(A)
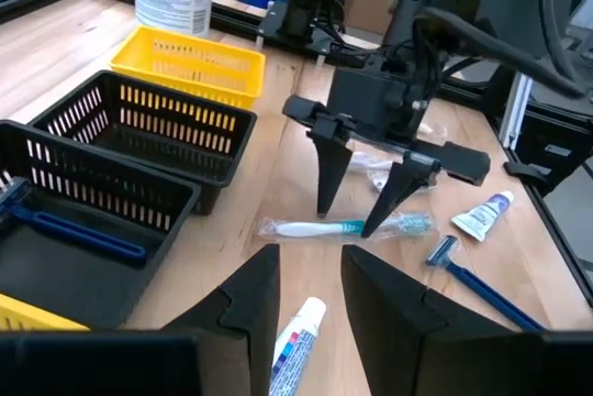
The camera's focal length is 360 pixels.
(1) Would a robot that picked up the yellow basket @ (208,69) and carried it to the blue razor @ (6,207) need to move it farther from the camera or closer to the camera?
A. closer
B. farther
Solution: A
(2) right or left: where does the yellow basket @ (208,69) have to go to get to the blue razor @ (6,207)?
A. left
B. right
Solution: A
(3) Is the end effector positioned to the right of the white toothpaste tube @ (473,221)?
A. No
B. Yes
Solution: A
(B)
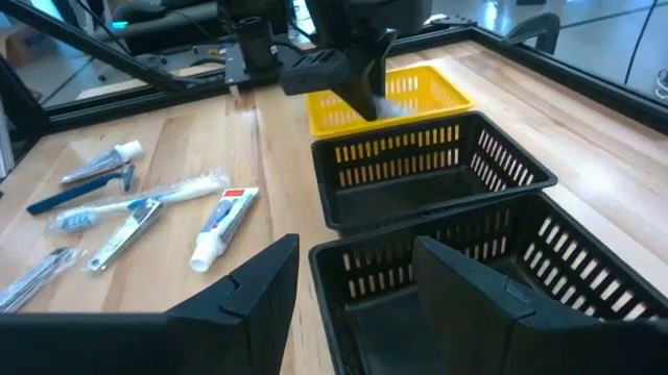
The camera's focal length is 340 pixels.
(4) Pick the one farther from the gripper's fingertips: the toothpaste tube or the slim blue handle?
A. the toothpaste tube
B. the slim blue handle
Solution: B
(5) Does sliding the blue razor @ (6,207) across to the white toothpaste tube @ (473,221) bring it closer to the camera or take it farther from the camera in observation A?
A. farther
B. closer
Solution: A
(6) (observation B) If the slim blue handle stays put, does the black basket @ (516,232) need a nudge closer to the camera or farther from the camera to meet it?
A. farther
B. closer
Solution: A
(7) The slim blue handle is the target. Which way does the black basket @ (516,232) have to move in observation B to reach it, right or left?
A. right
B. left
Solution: B
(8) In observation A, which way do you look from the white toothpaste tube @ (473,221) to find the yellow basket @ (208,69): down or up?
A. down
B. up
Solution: B
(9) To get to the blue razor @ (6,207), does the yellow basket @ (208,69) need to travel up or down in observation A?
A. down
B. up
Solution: A
